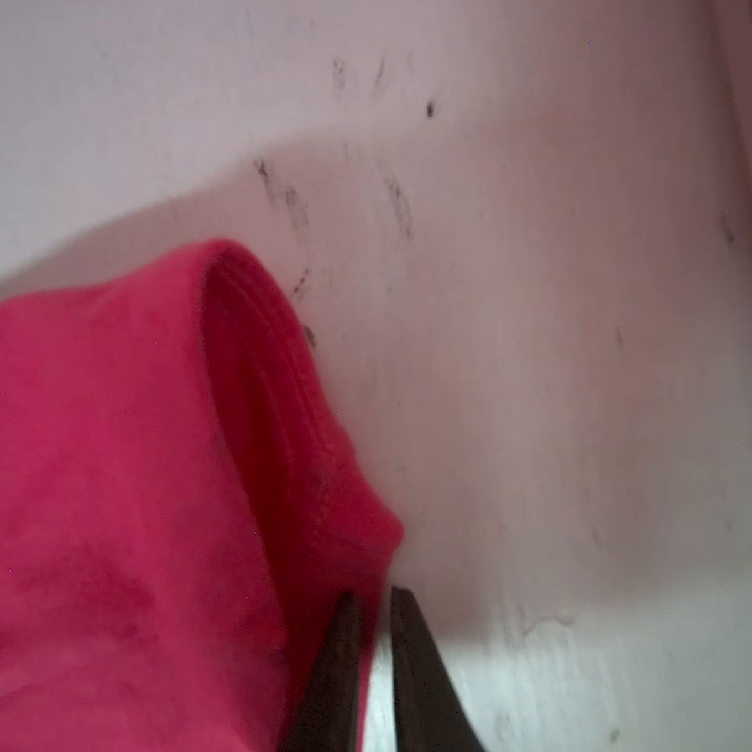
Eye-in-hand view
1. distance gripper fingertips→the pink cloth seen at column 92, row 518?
6.2 centimeters.
